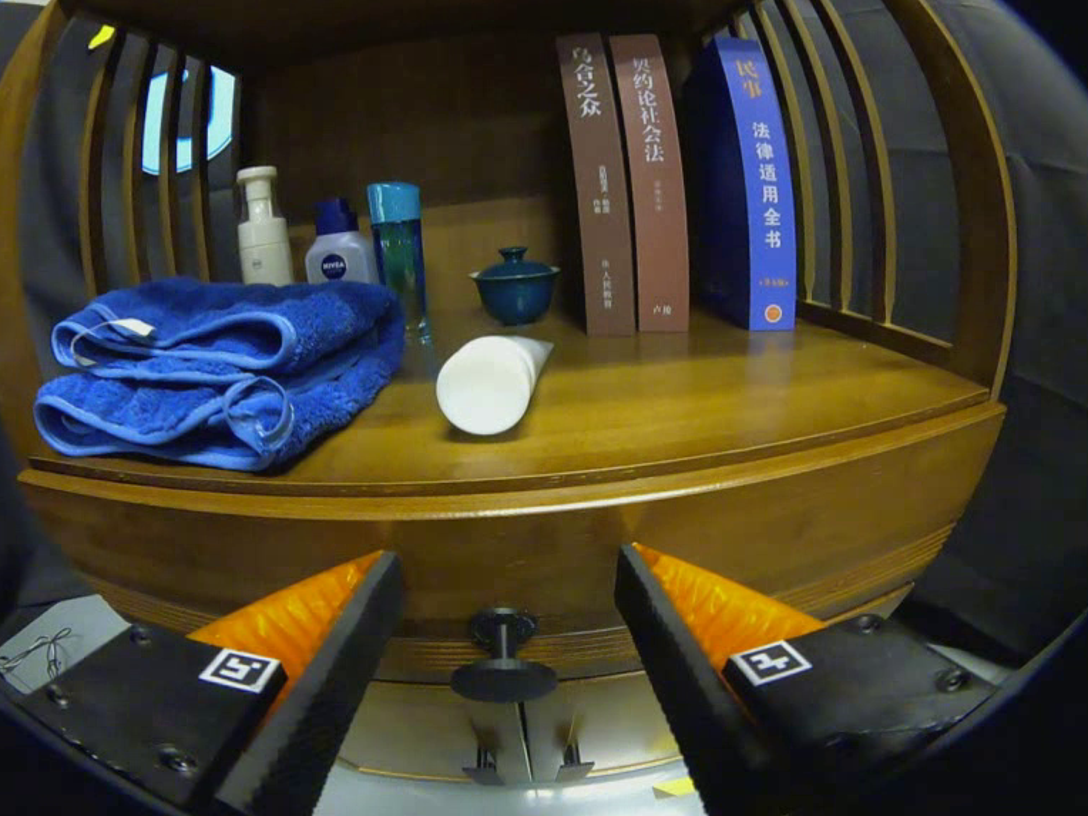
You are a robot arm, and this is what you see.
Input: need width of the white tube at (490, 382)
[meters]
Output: 0.036m, roughly.
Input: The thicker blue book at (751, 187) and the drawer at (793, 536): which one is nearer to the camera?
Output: The drawer, I think.
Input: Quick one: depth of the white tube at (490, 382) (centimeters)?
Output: The depth is 17.1cm.
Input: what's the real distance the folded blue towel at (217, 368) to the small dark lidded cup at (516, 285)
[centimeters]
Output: My estimate is 23.4cm.
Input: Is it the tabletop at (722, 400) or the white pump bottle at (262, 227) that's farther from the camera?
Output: The white pump bottle.
